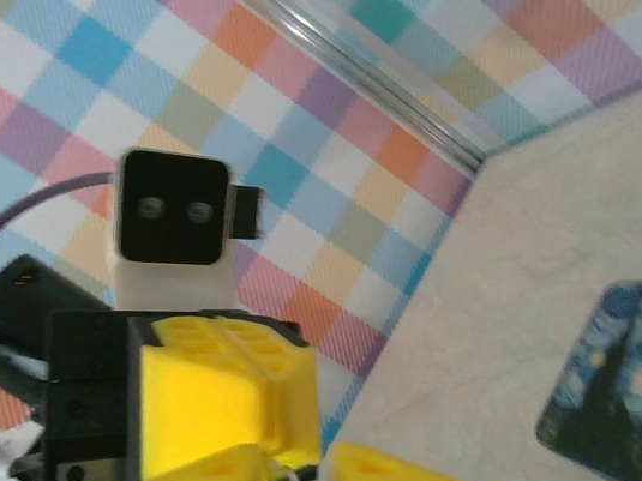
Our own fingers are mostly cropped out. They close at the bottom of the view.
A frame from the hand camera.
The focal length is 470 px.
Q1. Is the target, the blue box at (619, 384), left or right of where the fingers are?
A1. right

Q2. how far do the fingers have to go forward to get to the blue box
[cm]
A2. 16.6 cm

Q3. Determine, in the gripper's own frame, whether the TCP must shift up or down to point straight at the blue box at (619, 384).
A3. down

